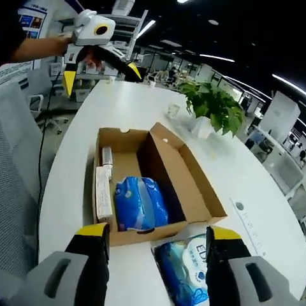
Q: Let me check the distance from the box seen at (184, 182) to the point at (66, 238). A rough figure will do.
A: roughly 31 centimetres
Q: Which has more distance from the camera: the point at (259, 122) or the box seen at (184, 182)?
A: the point at (259, 122)
Q: I want to know how far the point at (161, 99) is from the camera. A rough figure will do.
A: roughly 112 centimetres
Q: What depth would a depth sensor at the camera report for the point at (271, 198)? A rough figure will do.
A: roughly 48 centimetres
Q: Range to the point at (271, 150)? A rough figure will do.
A: roughly 294 centimetres
Q: Camera distance of the point at (66, 238)? A rough figure will do.
A: roughly 19 centimetres
Q: Straight-line distance, the point at (161, 99) to the point at (271, 198)? A rough figure will do.
A: roughly 110 centimetres
Q: distance from camera to the point at (213, 103)? A rough figure will do.
A: roughly 56 centimetres
